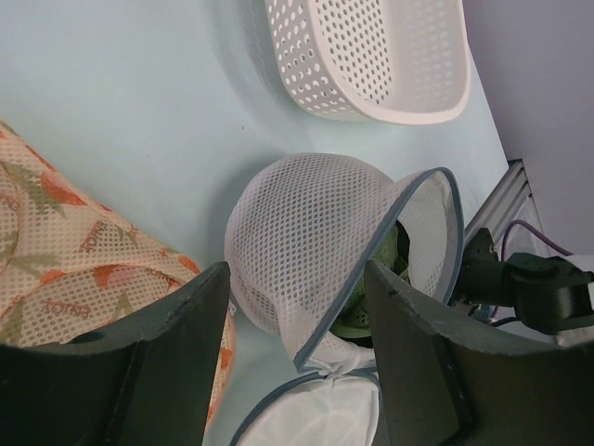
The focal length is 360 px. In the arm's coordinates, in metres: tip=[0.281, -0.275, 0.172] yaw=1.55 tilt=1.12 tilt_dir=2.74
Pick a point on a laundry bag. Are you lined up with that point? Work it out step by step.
Laundry bag: pixel (81, 268)
Where the gripper would land if lowered straight down: (179, 267)
Gap right in the picture ≈ -0.063 m
Gap up in the picture ≈ -0.001 m
Picture right, in the arm's axes = (cos(yaw), sin(yaw)) = (cos(1.55), sin(1.55)) = (0.021, 1.000)
Picture up, in the arm's axes = (-sin(yaw), cos(yaw)) = (-1.000, 0.021)
Move = gap right × picture right + gap up × picture up = -0.063 × (0.021, 1.000) + (-0.001) × (-1.000, 0.021) = (0.000, -0.063) m
New position = tip + move = (0.281, -0.275) + (0.000, -0.063) = (0.281, -0.338) m
Length of the move = √(0.000² + (-0.063)²) = 0.063 m
Lined up (within 0.02 m)? 0.063 ≥ 0.02, so no
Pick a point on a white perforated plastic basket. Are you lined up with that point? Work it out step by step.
White perforated plastic basket: pixel (388, 60)
Where the gripper would land if lowered straight down: (179, 267)
Gap right in the picture ≈ 0.261 m
Gap up in the picture ≈ 0.254 m
Picture right, in the arm's axes = (cos(yaw), sin(yaw)) = (cos(1.55), sin(1.55)) = (0.021, 1.000)
Picture up, in the arm's axes = (-sin(yaw), cos(yaw)) = (-1.000, 0.021)
Move = gap right × picture right + gap up × picture up = 0.261 × (0.021, 1.000) + 0.254 × (-1.000, 0.021) = (-0.249, 0.266) m
New position = tip + move = (0.281, -0.275) + (-0.249, 0.266) = (0.032, -0.009) m
Length of the move = √((-0.249)² + 0.266²) = 0.364 m
Lined up (within 0.02 m)? 0.364 ≥ 0.02, so no
